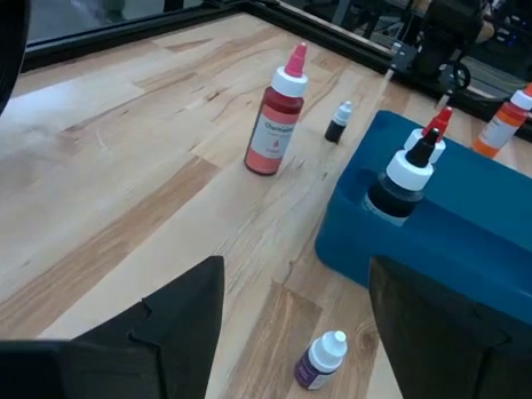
the small bottle near <320, 361> offset from gripper (L/R):
Right 1.9 cm.
the small bottle near <320, 361> vertical offset from gripper line, gripper frame:
Down 8.9 cm.
remaining stroke from the jaw tips to the small bottle near <320, 361>:
6.1 cm.
